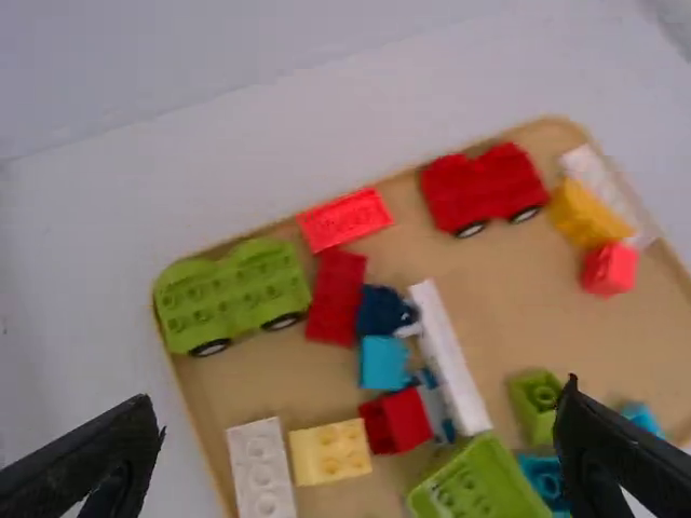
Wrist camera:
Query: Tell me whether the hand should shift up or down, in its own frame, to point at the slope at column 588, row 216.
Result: down
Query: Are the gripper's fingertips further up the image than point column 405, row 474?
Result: yes
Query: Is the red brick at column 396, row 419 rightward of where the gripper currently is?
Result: yes
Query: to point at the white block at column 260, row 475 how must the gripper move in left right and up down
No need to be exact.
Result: 6 centimetres to the left / 16 centimetres down
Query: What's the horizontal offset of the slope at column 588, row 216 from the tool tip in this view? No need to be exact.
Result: 18 centimetres to the right
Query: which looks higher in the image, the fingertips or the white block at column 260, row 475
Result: the fingertips
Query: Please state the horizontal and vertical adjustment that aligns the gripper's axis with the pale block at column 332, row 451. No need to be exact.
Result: 1 centimetre to the left / 14 centimetres down
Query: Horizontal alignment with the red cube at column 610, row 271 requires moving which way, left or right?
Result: right
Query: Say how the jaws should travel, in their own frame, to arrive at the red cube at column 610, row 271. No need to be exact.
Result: 19 centimetres to the right / 7 centimetres down / 20 centimetres forward
